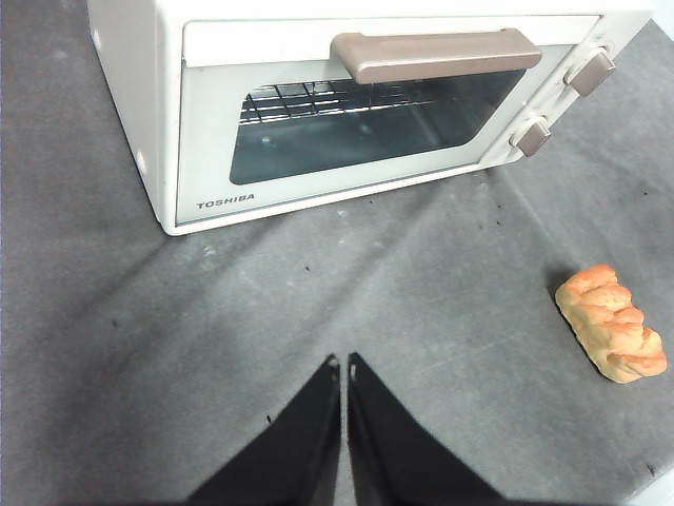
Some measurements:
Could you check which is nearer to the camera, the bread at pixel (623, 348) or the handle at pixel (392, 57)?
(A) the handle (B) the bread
A
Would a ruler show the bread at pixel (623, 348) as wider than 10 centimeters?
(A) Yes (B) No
B
